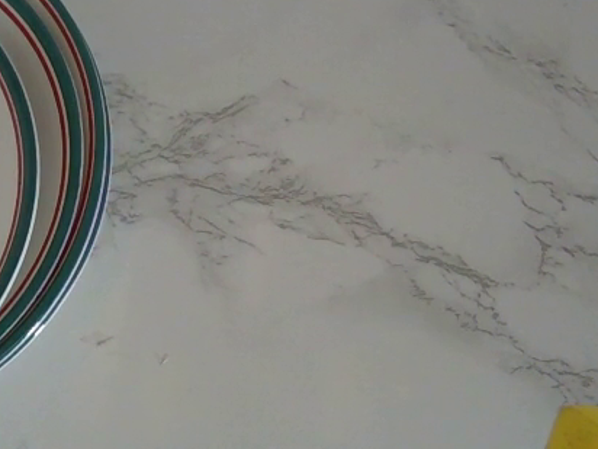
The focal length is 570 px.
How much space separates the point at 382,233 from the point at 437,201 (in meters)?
0.027

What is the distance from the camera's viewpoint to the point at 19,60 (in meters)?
0.207

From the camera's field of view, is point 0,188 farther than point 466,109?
No

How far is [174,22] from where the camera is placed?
24.6cm

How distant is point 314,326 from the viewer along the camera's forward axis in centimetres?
22.8

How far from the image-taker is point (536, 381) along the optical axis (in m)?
0.232

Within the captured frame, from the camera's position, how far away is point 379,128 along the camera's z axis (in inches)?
9.67

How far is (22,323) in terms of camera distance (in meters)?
0.185

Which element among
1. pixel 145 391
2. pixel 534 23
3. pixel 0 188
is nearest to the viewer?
pixel 0 188

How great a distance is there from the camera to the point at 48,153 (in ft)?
0.665

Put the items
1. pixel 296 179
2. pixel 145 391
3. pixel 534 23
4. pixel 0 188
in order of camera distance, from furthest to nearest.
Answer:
pixel 534 23
pixel 296 179
pixel 145 391
pixel 0 188

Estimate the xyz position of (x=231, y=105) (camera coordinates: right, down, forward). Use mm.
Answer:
(-29, -50, 242)

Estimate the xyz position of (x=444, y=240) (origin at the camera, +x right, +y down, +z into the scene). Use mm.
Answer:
(60, 7, 239)

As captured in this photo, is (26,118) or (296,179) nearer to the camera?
(26,118)

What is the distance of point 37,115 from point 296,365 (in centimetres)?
13.7

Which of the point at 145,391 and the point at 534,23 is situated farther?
the point at 534,23

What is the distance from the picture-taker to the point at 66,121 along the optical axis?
0.204 m

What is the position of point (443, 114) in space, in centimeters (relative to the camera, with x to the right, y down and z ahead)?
(6.1, -4.7, 24.9)

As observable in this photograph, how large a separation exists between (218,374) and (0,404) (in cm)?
8.7

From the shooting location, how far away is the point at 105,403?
215mm

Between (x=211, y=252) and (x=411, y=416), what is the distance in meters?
0.103

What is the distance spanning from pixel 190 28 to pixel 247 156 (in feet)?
0.204

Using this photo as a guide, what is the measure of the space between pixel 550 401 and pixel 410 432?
0.191ft
